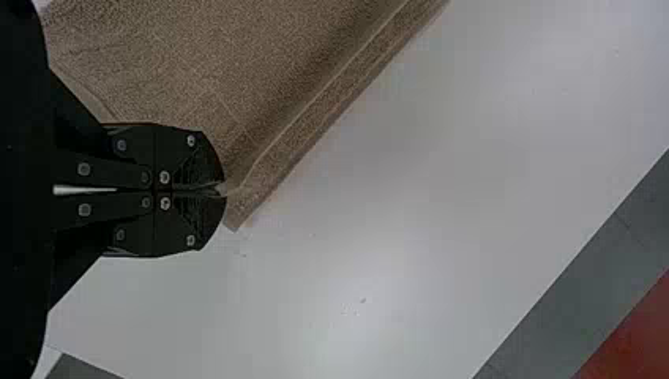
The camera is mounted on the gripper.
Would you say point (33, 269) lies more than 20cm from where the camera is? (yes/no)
No
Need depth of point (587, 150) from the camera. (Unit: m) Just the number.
0.311
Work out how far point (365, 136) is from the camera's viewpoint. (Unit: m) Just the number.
0.263
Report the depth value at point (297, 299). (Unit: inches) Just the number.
11.2
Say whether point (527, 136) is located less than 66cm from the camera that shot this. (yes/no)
Yes
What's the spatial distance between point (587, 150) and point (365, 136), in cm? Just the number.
21.3
